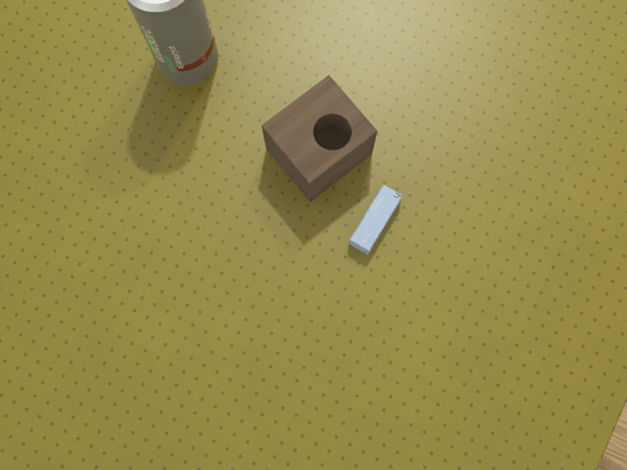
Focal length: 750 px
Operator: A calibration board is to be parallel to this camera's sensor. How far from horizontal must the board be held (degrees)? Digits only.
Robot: 12
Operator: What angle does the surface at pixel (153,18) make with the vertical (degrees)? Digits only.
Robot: 0
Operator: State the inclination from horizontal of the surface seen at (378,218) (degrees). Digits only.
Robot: 0
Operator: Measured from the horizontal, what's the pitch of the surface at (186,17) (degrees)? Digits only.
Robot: 90
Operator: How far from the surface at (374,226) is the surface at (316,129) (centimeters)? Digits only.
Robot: 9.0
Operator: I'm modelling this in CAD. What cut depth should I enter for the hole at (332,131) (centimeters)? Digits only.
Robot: 3.4
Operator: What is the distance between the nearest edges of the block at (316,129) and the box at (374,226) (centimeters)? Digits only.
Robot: 2.9
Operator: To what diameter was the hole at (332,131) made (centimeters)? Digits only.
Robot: 3.0
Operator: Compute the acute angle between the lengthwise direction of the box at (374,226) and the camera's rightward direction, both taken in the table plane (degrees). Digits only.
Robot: 59
